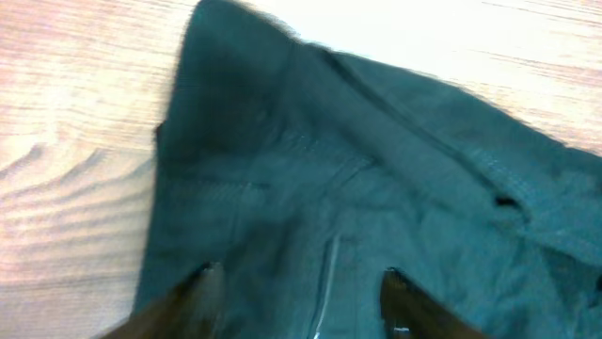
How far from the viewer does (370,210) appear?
0.645 feet

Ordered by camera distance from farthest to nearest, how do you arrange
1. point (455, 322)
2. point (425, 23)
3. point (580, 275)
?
1. point (580, 275)
2. point (425, 23)
3. point (455, 322)

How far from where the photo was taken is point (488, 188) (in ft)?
0.685

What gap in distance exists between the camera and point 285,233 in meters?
0.189

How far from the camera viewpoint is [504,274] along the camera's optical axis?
0.729 feet

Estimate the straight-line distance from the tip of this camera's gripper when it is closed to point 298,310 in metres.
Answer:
0.112

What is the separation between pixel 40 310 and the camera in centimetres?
17.7

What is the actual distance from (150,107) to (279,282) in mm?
129

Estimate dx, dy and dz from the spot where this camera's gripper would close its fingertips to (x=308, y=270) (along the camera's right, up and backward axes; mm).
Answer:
(6, -30, -98)

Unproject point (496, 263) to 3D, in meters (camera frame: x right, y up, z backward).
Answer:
(0.142, -0.068, -0.220)

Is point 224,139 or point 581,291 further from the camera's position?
point 581,291

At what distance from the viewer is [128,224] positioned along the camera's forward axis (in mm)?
180

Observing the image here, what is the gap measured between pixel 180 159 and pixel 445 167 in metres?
0.168

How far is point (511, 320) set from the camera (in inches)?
8.93

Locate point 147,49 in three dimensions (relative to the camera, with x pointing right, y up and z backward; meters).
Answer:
(-0.087, 0.068, -0.171)

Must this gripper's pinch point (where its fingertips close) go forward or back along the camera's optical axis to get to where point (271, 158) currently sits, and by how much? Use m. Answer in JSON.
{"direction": "forward", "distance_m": 0.089}

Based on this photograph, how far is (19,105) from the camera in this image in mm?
164

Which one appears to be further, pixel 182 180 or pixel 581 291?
pixel 581 291

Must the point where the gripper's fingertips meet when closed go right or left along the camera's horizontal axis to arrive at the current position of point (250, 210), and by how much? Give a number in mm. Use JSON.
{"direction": "left", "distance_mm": 30}

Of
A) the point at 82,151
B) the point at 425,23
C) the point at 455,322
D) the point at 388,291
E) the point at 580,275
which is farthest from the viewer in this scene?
the point at 580,275

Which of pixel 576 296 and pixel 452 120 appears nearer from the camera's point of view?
pixel 452 120

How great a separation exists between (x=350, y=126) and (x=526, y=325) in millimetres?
205

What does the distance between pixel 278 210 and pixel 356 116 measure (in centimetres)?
7.5

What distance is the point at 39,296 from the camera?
0.176 meters

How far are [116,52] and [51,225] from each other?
0.105 metres

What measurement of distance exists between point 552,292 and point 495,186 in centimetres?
10.4

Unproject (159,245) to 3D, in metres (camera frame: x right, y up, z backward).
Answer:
(-0.085, -0.045, -0.182)
